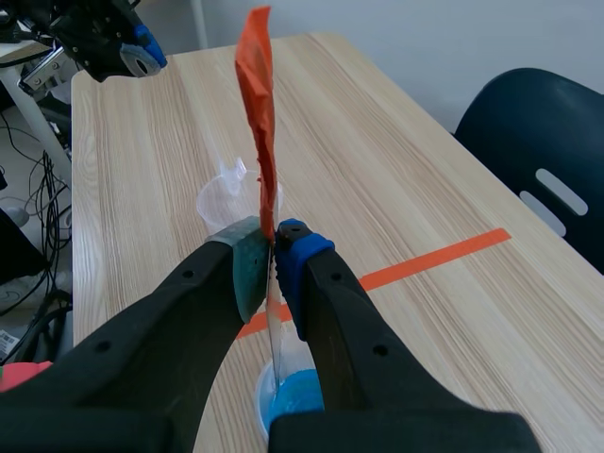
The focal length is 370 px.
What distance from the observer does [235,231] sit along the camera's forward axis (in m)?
0.110

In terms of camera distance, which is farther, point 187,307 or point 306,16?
point 306,16

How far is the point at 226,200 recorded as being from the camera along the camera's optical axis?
1.415 feet

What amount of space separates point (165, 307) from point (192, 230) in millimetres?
428

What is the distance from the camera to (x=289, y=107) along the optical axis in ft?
2.208

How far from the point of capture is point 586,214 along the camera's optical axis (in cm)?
59.2

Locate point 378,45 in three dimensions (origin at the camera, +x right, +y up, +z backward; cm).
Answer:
(18.1, 45.7, -93.8)

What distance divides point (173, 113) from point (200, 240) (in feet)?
0.980

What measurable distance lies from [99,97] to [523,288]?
765 millimetres

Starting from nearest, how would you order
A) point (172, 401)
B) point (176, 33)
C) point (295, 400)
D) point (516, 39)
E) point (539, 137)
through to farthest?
point (172, 401)
point (295, 400)
point (539, 137)
point (516, 39)
point (176, 33)

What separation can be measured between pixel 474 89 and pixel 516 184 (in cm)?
36.9

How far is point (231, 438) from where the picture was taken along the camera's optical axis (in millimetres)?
333

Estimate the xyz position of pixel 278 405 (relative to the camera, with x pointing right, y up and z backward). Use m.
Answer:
(-0.026, -0.159, -0.322)

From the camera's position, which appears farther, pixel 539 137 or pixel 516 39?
pixel 516 39

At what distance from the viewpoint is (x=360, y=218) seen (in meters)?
0.502

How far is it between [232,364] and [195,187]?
269 millimetres

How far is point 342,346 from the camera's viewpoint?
0.069m

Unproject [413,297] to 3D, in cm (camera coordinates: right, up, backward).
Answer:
(12.2, -8.5, -42.6)

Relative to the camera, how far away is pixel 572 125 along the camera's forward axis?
60.1cm

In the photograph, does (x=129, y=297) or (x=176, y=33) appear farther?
(x=176, y=33)

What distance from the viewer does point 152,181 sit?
21.39 inches

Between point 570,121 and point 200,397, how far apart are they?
724 mm

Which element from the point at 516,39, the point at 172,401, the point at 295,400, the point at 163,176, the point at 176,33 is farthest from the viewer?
the point at 176,33
